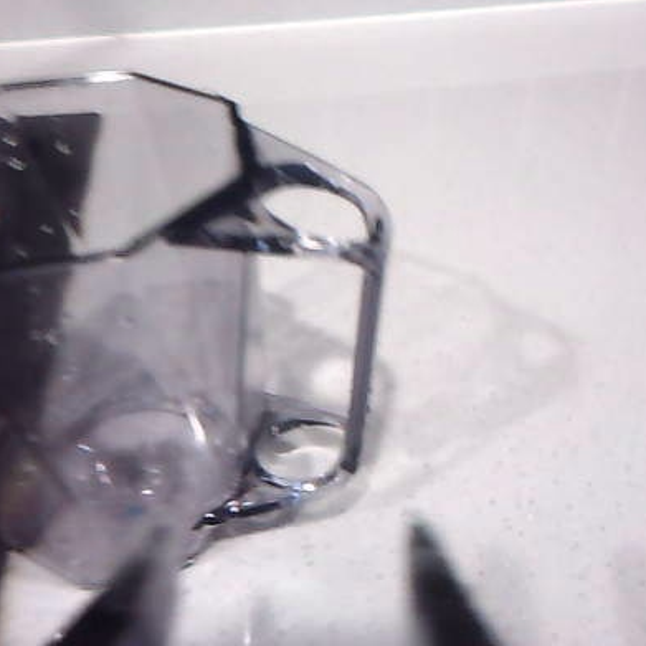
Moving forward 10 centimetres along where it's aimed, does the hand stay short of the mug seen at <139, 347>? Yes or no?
no
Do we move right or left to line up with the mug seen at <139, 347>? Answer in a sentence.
From the hand's current position, the mug seen at <139, 347> is to the left.
